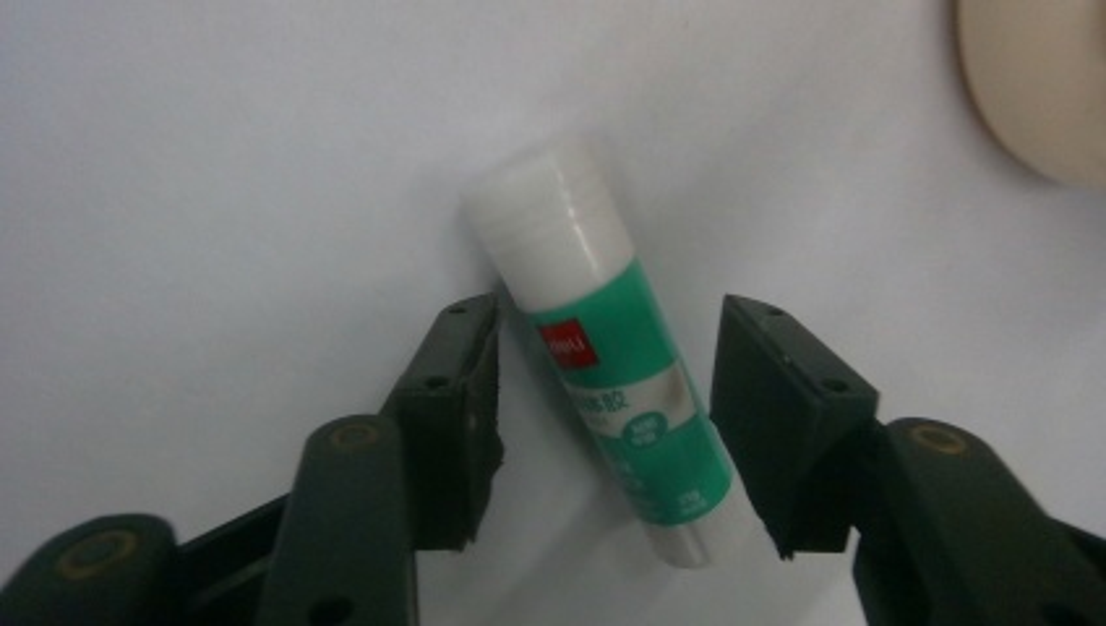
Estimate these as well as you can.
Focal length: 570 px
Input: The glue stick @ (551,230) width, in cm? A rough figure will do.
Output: around 2 cm
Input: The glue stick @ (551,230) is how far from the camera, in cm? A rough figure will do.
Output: around 10 cm
